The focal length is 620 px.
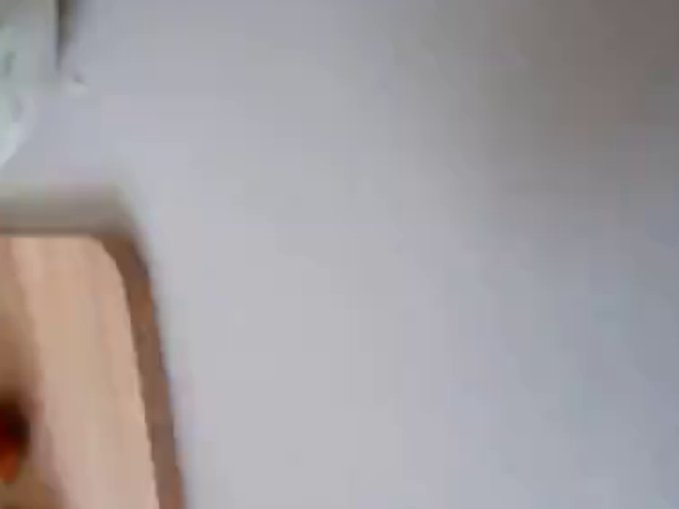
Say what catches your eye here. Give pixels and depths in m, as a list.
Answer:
- board (58,347): 0.168 m

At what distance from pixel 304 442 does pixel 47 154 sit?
0.346ft

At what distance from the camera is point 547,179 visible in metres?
0.10

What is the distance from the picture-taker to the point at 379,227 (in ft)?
0.38

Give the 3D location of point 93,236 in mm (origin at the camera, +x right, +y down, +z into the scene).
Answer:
(-61, -5, 149)

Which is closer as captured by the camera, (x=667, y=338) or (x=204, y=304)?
(x=667, y=338)

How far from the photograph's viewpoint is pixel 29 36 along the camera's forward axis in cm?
13.7

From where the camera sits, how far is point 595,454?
0.10 meters

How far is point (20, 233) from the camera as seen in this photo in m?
0.18

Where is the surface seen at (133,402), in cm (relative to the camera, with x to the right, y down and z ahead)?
(-5.4, 3.9, 15.4)

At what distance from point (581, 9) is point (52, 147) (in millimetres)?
128

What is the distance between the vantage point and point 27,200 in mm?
174

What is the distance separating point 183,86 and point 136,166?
0.02m

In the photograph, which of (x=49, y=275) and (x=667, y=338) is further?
(x=49, y=275)

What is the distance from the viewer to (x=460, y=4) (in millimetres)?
103

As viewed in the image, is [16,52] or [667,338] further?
[16,52]

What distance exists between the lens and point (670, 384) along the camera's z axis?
3.77 inches

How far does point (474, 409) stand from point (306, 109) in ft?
0.20
